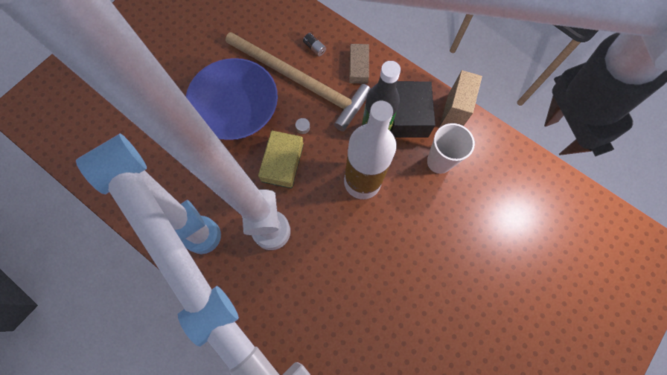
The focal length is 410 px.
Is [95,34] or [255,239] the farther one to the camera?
[255,239]

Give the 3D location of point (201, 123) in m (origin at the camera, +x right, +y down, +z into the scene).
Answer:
(-0.112, -0.055, 0.344)

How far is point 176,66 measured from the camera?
0.904 metres

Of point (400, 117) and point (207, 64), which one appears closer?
point (400, 117)

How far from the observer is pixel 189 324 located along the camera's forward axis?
0.501 metres

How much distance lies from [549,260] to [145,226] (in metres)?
0.718

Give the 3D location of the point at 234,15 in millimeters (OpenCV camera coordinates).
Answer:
(-230, -402, 947)

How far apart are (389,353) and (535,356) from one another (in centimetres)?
26.5

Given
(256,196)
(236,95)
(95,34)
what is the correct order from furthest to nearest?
(236,95)
(256,196)
(95,34)

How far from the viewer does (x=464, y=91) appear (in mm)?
791

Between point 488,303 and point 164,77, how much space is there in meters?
0.698

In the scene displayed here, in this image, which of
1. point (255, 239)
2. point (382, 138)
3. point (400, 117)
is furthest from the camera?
point (400, 117)

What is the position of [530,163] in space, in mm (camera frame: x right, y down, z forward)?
(412, -51, 848)

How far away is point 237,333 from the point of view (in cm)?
52.2

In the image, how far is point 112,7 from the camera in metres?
0.218

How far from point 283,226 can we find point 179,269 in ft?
0.926

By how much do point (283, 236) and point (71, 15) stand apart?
1.941 ft

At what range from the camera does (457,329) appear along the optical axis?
747 millimetres

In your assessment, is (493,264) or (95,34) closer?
(95,34)

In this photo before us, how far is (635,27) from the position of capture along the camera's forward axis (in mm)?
239

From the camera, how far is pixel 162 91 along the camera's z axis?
0.276 metres

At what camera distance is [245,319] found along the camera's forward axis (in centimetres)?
74.6

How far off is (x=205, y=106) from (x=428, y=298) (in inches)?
23.52
